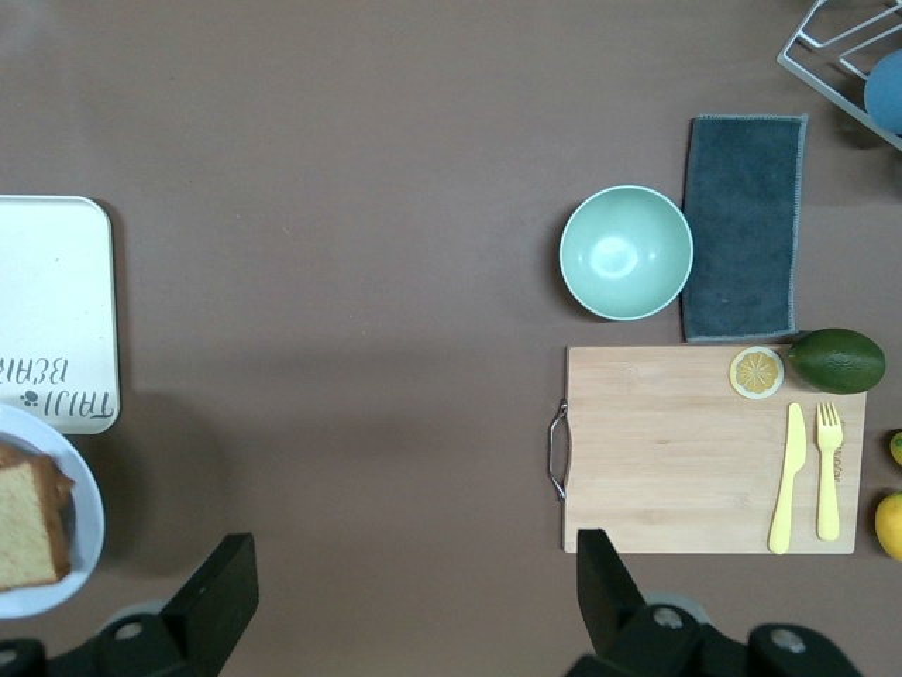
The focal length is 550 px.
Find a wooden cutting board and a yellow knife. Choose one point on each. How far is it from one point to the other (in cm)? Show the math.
Wooden cutting board: pixel (674, 457), depth: about 60.3 cm
Yellow knife: pixel (781, 528), depth: about 60.7 cm
Gap in the image plane: about 14.8 cm
Depth gap = 60.7 - 60.3 = 0.4 cm
Distance = sqrt(gap in the image plane^2 + depth gap^2) = sqrt(14.8^2 + 0.4^2) = 14.8 cm
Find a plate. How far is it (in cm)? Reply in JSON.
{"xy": [23, 430], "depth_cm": 53.7}
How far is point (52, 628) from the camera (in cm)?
64.8
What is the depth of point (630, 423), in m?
0.601
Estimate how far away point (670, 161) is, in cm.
58.3
